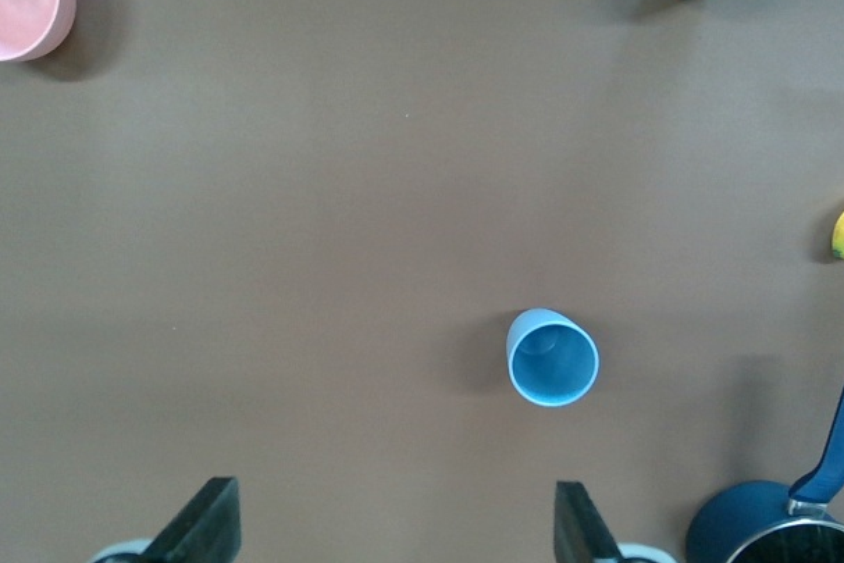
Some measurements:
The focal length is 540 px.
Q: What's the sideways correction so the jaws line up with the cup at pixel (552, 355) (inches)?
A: Right by 5.3in
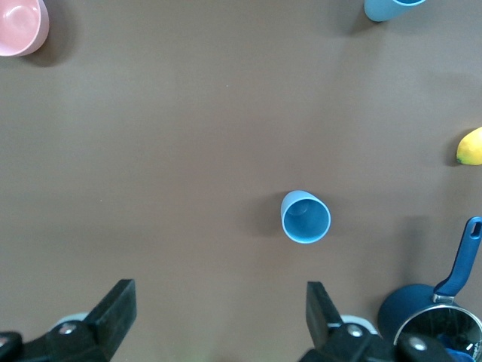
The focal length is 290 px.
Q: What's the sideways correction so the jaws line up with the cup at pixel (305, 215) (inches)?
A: Right by 5.3in
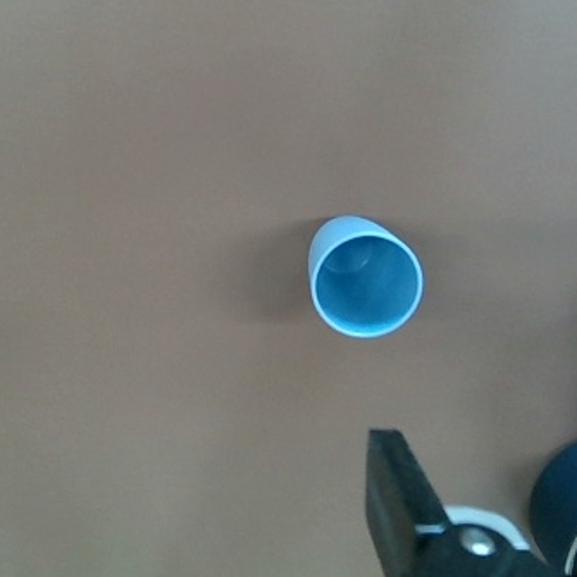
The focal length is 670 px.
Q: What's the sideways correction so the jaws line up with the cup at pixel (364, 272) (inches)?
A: Right by 5.3in
